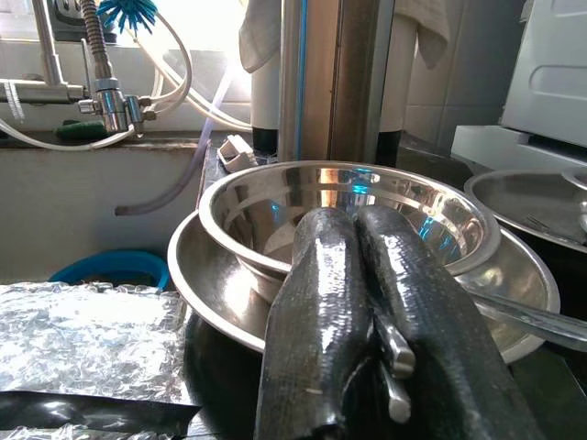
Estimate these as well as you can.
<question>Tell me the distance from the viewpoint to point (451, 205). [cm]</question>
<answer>About 20 cm.</answer>
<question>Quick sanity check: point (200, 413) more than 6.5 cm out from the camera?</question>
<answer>Yes.</answer>
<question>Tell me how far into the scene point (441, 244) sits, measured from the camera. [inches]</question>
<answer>About 7 in.</answer>
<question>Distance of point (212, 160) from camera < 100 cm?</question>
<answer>Yes.</answer>
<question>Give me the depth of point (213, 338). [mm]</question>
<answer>About 161 mm.</answer>
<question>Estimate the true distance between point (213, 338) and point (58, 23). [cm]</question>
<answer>About 55 cm.</answer>
